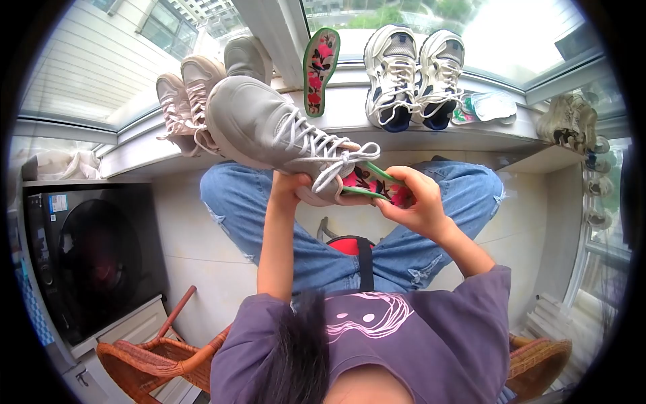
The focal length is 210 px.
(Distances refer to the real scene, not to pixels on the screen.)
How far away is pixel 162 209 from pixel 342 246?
0.986m

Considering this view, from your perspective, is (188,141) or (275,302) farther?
(188,141)

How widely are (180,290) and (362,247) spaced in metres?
1.069

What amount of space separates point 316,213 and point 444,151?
1.919 feet

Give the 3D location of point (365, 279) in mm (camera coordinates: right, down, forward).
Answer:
(92, 171, 402)

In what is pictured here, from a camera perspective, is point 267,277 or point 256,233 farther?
point 256,233

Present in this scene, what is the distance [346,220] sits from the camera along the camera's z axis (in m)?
0.858

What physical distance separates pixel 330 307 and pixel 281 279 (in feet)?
0.319

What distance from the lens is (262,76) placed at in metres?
0.328

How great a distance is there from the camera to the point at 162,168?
87.8cm

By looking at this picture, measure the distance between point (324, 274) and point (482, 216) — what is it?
0.368m

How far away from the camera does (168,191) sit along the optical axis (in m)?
0.891

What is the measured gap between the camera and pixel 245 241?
39.7 cm

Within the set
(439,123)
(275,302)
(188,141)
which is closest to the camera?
(275,302)

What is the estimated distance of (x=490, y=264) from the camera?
237 mm

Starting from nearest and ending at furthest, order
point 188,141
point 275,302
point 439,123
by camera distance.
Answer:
point 275,302 < point 439,123 < point 188,141

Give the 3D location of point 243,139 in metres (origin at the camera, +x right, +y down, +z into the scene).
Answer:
(-0.078, -0.058, 0.191)

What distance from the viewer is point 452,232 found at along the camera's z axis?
244 mm

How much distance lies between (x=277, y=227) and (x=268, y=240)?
0.030 meters

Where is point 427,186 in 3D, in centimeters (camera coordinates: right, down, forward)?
(12.1, -1.3, 21.4)

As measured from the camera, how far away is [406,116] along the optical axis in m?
0.360

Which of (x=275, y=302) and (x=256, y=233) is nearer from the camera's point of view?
(x=275, y=302)

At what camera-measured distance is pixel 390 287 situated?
40.4 centimetres
